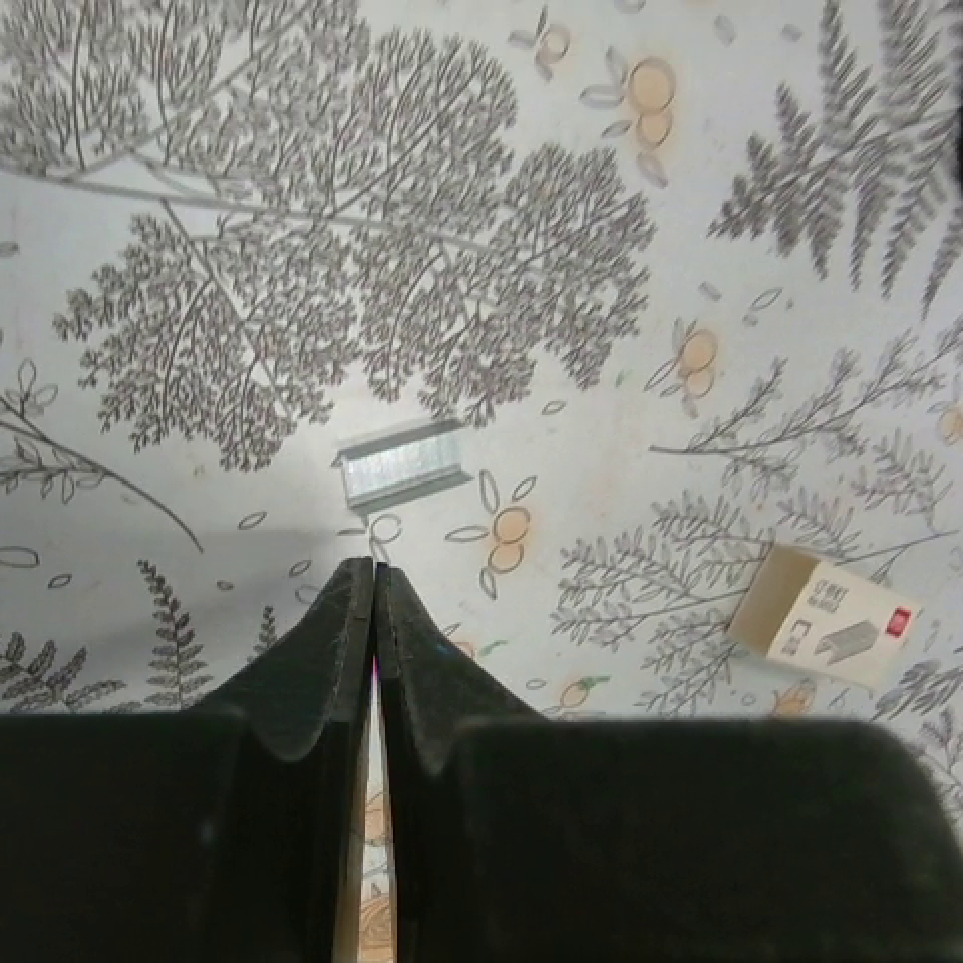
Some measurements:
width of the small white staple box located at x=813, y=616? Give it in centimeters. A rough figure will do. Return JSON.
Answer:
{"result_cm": 3}
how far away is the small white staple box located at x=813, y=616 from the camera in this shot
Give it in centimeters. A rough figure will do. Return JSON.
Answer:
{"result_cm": 21}
